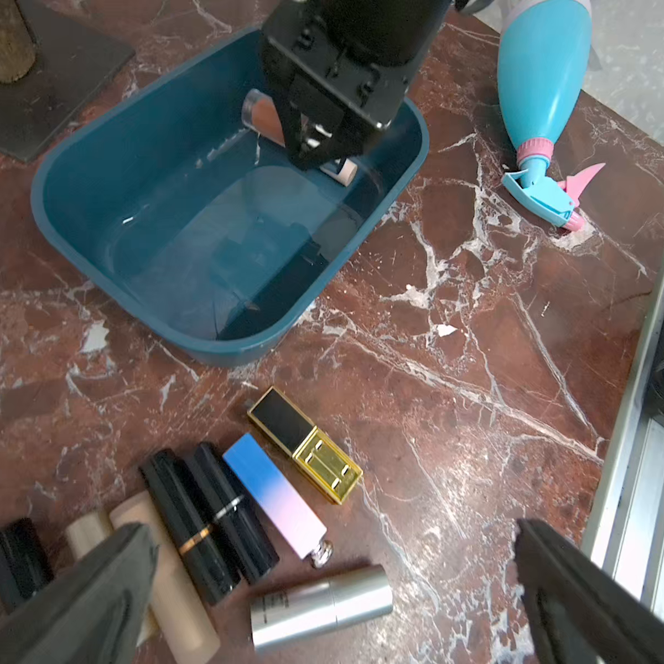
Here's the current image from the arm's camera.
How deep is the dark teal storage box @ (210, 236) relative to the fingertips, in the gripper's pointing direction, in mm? 217 millimeters
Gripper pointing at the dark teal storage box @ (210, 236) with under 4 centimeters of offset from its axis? no
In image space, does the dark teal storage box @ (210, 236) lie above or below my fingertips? above
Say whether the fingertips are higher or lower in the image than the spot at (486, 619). higher
